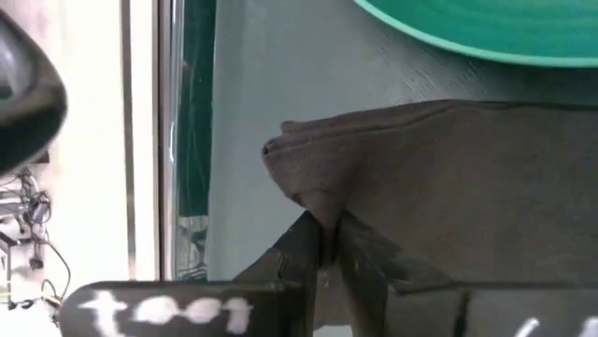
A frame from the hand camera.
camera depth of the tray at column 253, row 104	0.207m
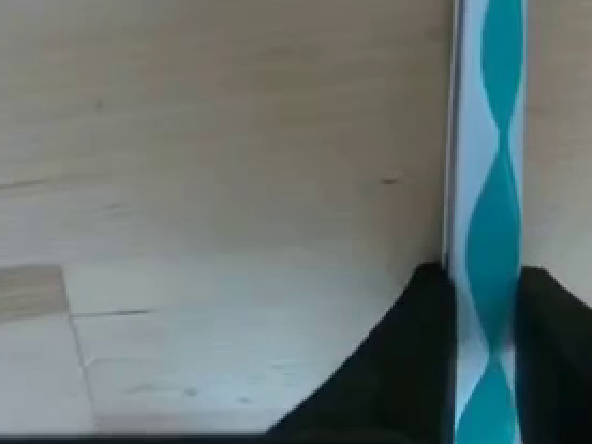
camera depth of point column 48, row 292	0.106m
